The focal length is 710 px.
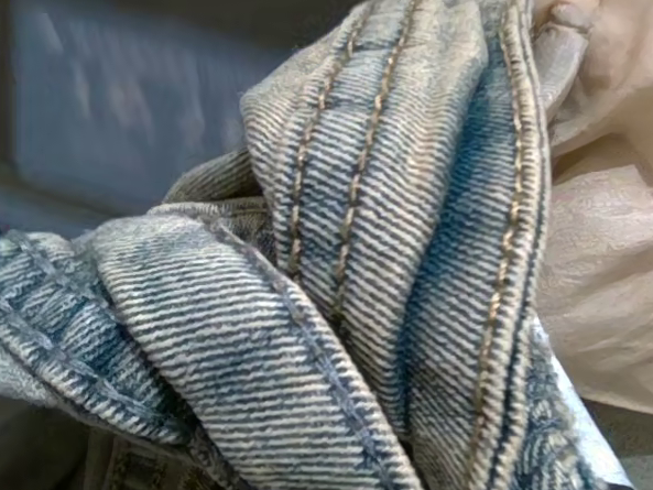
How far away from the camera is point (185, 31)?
31.6 centimetres

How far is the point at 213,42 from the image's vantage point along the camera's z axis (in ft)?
1.035

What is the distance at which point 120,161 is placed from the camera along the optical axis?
1.158 ft

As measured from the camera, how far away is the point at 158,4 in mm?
313

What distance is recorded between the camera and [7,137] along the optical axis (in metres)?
0.359

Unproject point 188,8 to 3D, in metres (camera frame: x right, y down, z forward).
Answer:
(-0.060, -0.102, 0.311)

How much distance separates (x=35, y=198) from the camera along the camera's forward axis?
373 mm

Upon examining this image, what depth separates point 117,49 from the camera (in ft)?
1.067

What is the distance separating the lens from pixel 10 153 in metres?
0.364

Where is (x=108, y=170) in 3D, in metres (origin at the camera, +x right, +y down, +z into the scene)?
(-0.109, -0.037, 0.356)

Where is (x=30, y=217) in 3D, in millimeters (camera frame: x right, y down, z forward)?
(-158, -15, 380)

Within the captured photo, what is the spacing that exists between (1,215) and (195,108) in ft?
0.440

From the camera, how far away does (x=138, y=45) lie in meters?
0.323

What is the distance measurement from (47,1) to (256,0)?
0.097 meters
